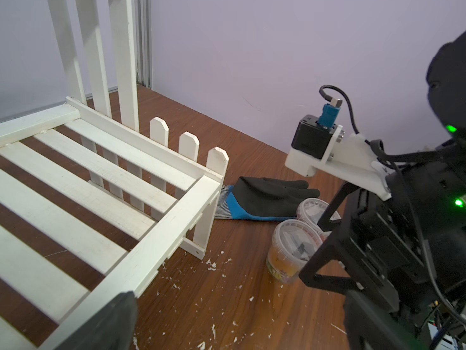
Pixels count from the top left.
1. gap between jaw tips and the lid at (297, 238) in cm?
22 cm
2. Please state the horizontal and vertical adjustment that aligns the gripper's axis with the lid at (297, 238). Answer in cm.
9 cm right; 12 cm down
